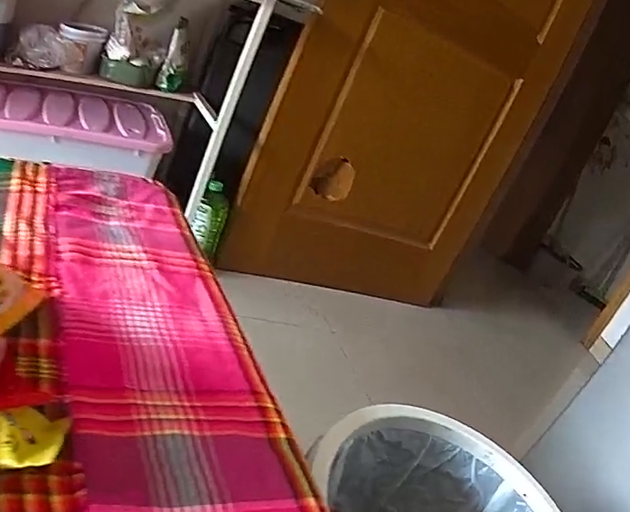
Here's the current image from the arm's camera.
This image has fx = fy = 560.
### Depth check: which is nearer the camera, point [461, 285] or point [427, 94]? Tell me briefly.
Point [427, 94], by the look of it.

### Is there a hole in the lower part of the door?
Yes, there is.

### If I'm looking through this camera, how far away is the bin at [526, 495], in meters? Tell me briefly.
Its depth is about 0.4 metres.

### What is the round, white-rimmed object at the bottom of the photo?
It is a trash bin with a plastic liner bag.

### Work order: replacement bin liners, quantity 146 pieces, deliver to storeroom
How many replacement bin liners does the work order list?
146 pieces

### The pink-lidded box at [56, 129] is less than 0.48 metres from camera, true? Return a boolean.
false

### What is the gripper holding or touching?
Nothing; no gripper is visible.

